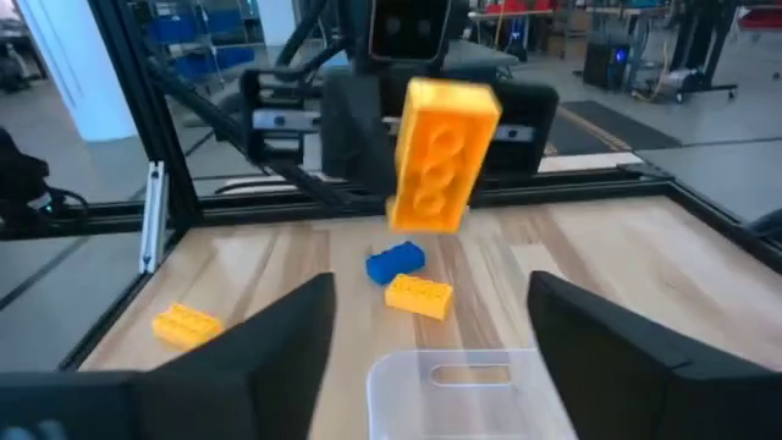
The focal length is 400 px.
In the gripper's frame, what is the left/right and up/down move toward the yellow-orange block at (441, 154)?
Right: 0.7 cm, then up: 2.5 cm.
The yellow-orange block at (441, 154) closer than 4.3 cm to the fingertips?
No.
